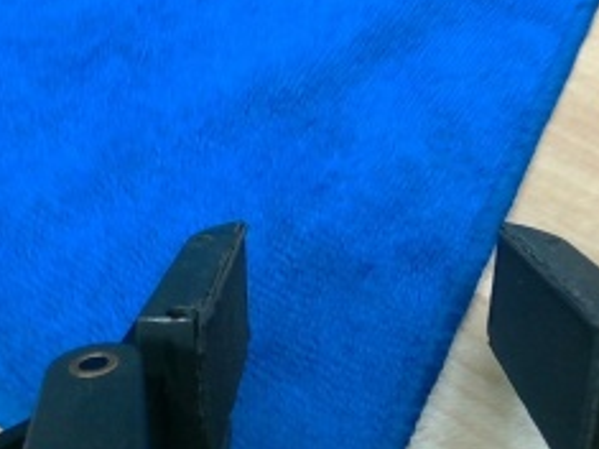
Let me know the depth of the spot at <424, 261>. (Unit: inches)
It's about 4.8 in away.
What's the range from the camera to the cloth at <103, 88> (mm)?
Estimated at 148 mm.
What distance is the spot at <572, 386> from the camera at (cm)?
Maybe 7.1 cm.
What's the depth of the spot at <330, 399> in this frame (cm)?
It's 11.1 cm away.
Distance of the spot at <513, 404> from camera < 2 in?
no
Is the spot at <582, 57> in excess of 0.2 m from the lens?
no
